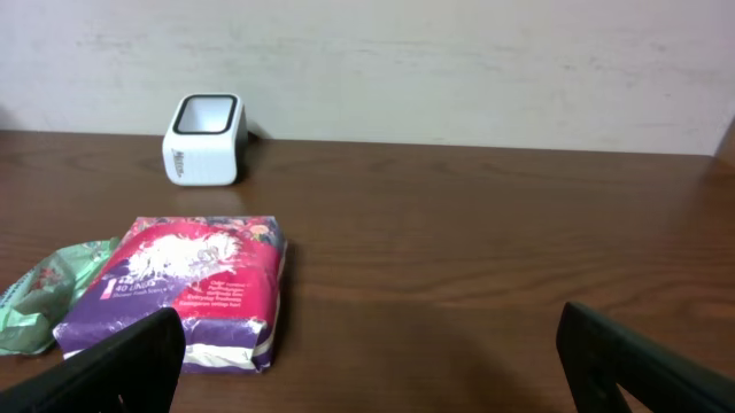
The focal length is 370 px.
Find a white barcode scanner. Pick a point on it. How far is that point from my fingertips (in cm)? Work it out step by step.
Where the fingertips would meet: at (363, 341), depth ≈ 9.5 cm
White barcode scanner: at (208, 126), depth ≈ 47.2 cm
Ahead = object depth − fingertip depth = 47.2 − 9.5 = 37.7 cm
Right of the fingertips ≈ -19.7 cm
Down from the fingertips ≈ -13.4 cm
Total distance = √(ahead² + right² + down²) = √(37.7² + (-19.7)² + (-13.4)²) = 44.6 cm
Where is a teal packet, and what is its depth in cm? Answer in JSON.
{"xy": [39, 298], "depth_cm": 25.4}
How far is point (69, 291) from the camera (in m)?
0.278
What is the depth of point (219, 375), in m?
0.256
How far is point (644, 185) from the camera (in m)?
0.510
